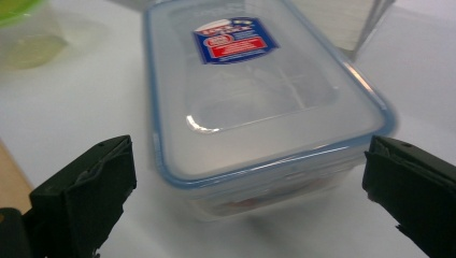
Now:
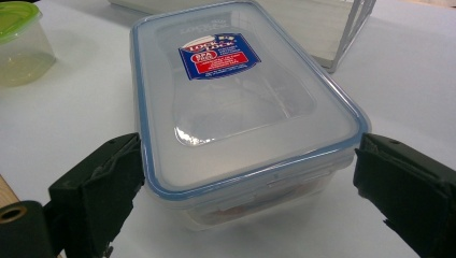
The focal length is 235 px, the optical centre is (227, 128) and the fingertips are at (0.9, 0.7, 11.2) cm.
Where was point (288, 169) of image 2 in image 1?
[301, 163]
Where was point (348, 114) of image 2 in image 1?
[373, 106]
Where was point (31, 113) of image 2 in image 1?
[41, 96]
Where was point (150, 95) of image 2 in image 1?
[161, 79]
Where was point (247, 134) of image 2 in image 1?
[260, 124]
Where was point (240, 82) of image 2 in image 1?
[253, 70]
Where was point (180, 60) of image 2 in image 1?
[193, 44]
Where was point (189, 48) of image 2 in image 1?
[203, 32]
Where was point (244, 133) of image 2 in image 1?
[258, 123]
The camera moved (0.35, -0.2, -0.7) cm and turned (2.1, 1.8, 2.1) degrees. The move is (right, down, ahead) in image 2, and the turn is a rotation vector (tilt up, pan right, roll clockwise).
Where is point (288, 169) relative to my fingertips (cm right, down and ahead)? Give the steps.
Same point in image 1: (301, 163)
Lens distortion: small
Without the rotation = (301, 163) rotated by (-2.1, -1.8, -2.1) degrees = (295, 169)
Shift in x = 295 − 288 = 7 px, too small to triangulate
Depth ≈ 11.3 cm
Right of the camera = (x − centre x) × depth ÷ focal length = (288 − 227) × 11.3 ÷ 235 = 2.9 cm
Down from the camera = (y − centre y) × depth ÷ focal length = (169 − 128) × 11.3 ÷ 235 = 2.0 cm
Offset = (right, down, depth) − fingertips = (2.9, 2.0, 11.3) − (0.9, 0.7, 11.2) = (2.0, 1.3, 0.1) cm
Would closing now pinch that exact spot? maybe
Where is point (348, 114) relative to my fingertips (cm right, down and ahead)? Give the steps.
Same point in image 1: (373, 106)
Lens distortion: small
Without the rotation = (373, 106) rotated by (-2.1, -1.8, -2.1) degrees = (362, 110)
Shift in x = 362 − 348 = 14 px
Pixels from centre = 362 − 227 = 135 px
Depth = (focal length × move right − pixels from centre × move ahead) ÷ shift = (235 × 0.35 − 135 × (-0.7)) ÷ 14 = (82.25 − (-94.5)) ÷ 14 = 176.75 ÷ 14 = 12.6 cm
Right of the camera = (x − centre x) × depth ÷ focal length = (348 − 227) × 12.6 ÷ 235 = 6.5 cm
Down from the camera = (y − centre y) × depth ÷ focal length = (114 − 128) × 12.6 ÷ 235 = -0.8 cm
Offset = (right, down, depth) − fingertips = (6.5, -0.8, 12.6) − (0.9, 0.7, 11.2) = (5.6, -1.5, 1.4) cm
Would closing now pinch that exact spot? no
